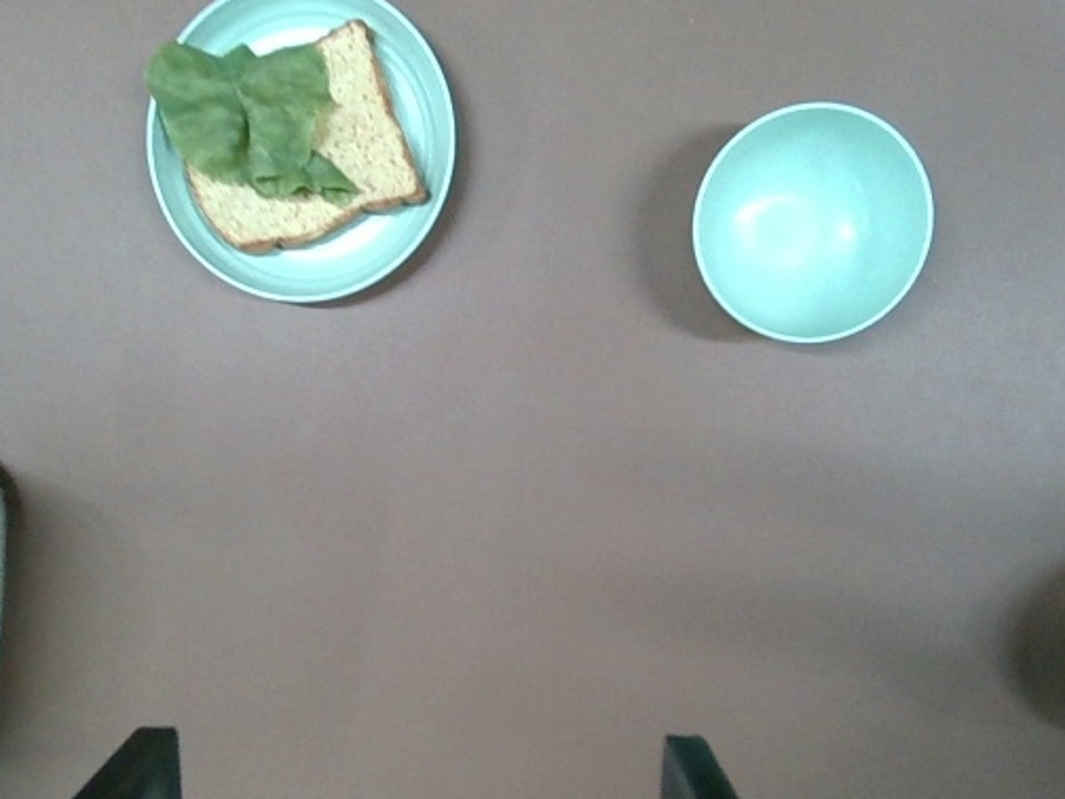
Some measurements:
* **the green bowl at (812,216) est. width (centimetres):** 13
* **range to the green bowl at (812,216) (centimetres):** 51
